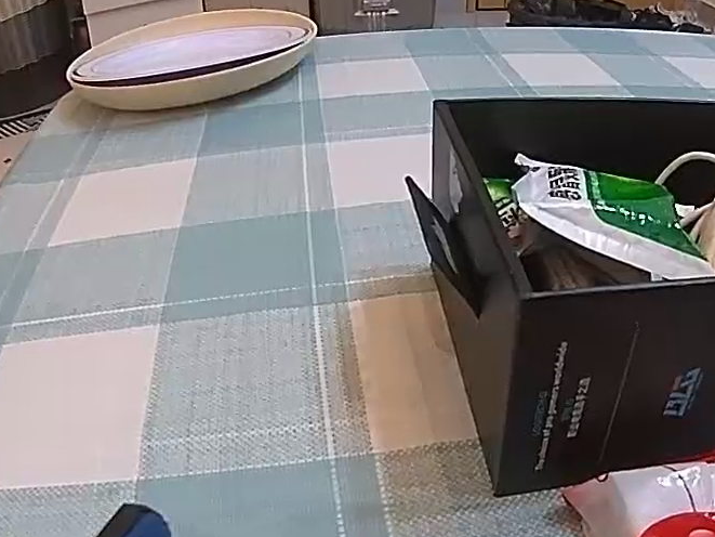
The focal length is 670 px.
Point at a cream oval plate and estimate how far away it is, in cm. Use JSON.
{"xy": [176, 53], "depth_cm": 48.1}
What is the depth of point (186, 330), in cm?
24.3
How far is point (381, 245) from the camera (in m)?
0.292
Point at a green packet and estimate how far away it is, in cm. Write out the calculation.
Position in the image: (627, 219)
Opposite edges: (524, 175), (698, 248)
Span in the image = √((698 − 524)² + (248 − 175)²) = 189 px
Actual span ≈ 5.7 cm
Depth = focal length × actual span ÷ span in the image = 670 × 5.7 ÷ 189 = 20.2 cm
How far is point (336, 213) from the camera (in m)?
0.311
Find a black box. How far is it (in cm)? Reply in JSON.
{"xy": [579, 384], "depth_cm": 16.4}
